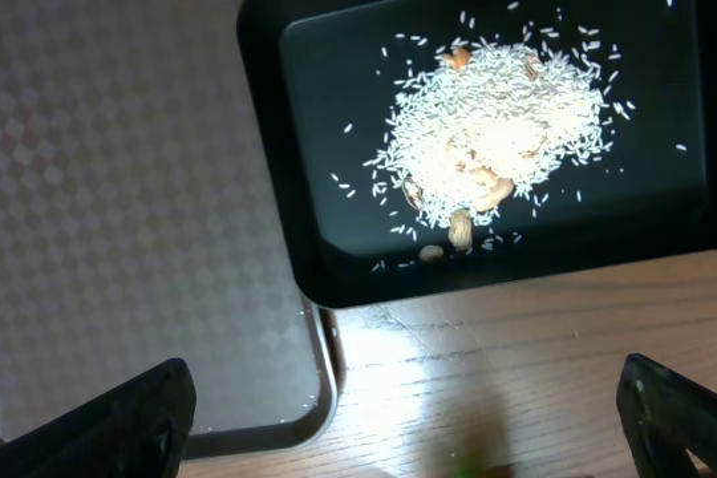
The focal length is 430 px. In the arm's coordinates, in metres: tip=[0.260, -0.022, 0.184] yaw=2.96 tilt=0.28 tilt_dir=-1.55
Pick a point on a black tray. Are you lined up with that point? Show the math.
Black tray: pixel (673, 201)
Going straight down, the gripper lands at: (416, 246)
Gap right in the picture ≈ 0.162 m
Gap up in the picture ≈ 0.033 m
Picture right, in the arm's axes = (cos(yaw), sin(yaw)) = (cos(2.96), sin(2.96)) = (-0.984, 0.181)
Picture up, in the arm's axes = (-sin(yaw), cos(yaw)) = (-0.181, -0.984)
Move = gap right × picture right + gap up × picture up = 0.162 × (-0.984, 0.181) + 0.033 × (-0.181, -0.984) = (-0.165, -0.003) m
Target = tip + move = (0.260, -0.022) + (-0.165, -0.003) = (0.095, -0.025) m
Length of the move = √((-0.165)² + (-0.003)²) = 0.165 m
Lined up (within 0.02 m)? 0.165 ≥ 0.02, so no
